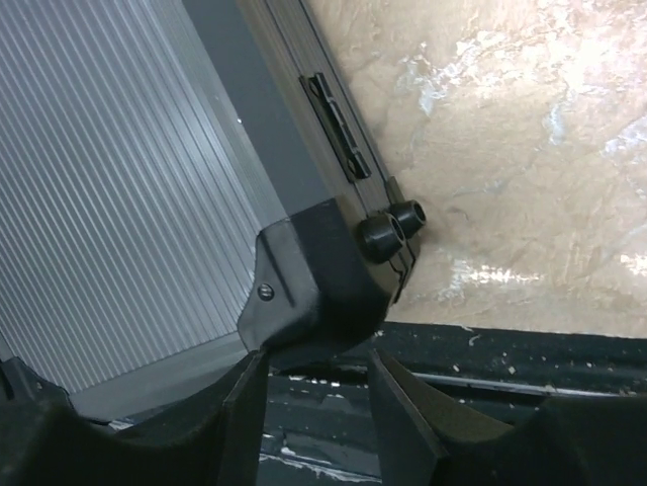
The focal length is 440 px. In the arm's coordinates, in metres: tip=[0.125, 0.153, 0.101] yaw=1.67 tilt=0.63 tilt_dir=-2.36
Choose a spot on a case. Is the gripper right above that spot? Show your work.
Case: pixel (169, 217)
Spot straight below the gripper: (319, 355)
Gap right in the image ≈ -0.054 m
Gap up in the image ≈ 0.045 m
Image right, in the arm's axes = (cos(yaw), sin(yaw)) = (cos(1.67), sin(1.67)) = (-0.099, 0.995)
Image up, in the arm's axes = (-sin(yaw), cos(yaw)) = (-0.995, -0.099)
Move = gap right × image right + gap up × image up = -0.054 × (-0.099, 0.995) + 0.045 × (-0.995, -0.099) = (-0.039, -0.058) m
Target = tip + move = (0.125, 0.153) + (-0.039, -0.058) = (0.086, 0.095) m
Length of the move = √((-0.039)² + (-0.058)²) = 0.070 m
Lined up (within 0.02 m)? 0.070 ≥ 0.02, so no
